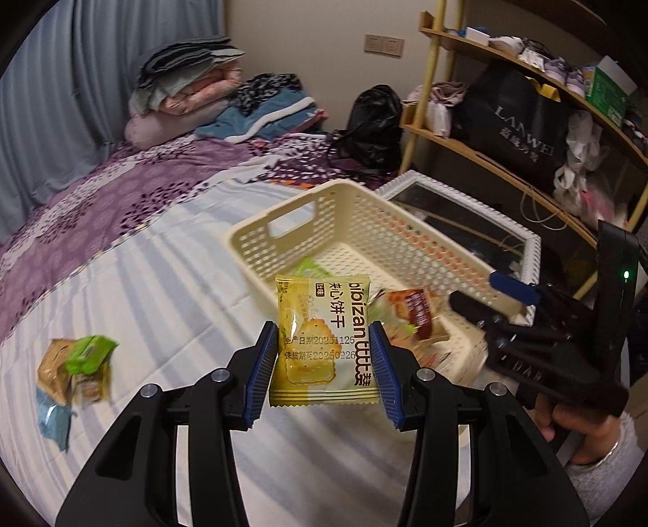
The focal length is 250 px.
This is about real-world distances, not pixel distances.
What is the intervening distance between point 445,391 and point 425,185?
641 mm

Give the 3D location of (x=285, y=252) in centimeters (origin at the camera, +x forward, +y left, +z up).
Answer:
(32.0, 4.6, 1.7)

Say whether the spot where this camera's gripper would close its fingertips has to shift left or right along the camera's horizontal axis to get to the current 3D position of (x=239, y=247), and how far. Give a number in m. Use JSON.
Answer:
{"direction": "left", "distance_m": 0.088}

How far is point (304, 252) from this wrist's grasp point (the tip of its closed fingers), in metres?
0.227

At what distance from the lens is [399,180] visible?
598 mm

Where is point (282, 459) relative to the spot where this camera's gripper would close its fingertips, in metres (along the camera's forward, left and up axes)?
(0.055, 0.037, -0.151)

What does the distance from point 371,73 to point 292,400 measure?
3.739ft

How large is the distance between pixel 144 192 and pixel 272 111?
0.669m

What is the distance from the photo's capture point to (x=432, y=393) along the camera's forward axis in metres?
0.064

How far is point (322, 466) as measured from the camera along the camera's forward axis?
182mm

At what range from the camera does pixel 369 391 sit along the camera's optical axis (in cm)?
10.6

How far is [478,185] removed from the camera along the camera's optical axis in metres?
0.783

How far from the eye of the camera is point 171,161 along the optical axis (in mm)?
823

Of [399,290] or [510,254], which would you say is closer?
[399,290]

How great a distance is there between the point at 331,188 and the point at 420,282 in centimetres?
17.1

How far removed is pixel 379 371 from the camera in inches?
3.71

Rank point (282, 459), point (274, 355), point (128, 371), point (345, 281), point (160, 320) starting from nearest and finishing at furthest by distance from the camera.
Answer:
1. point (274, 355)
2. point (345, 281)
3. point (282, 459)
4. point (128, 371)
5. point (160, 320)

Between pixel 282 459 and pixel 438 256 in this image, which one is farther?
pixel 438 256

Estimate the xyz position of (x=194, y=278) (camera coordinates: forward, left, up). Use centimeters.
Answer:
(33.6, 18.8, -1.8)

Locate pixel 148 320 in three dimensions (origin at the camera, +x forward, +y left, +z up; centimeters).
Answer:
(28.1, 24.0, -7.6)

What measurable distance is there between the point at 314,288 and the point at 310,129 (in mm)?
1195

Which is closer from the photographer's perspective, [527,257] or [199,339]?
[199,339]

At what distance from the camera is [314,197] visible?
1.007 feet

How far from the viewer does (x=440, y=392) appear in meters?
0.064

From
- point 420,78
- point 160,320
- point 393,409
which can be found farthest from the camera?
point 420,78

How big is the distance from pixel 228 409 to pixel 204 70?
4.416 feet

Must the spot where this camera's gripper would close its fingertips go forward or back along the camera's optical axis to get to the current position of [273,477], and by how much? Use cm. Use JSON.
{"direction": "forward", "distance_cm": 4.0}
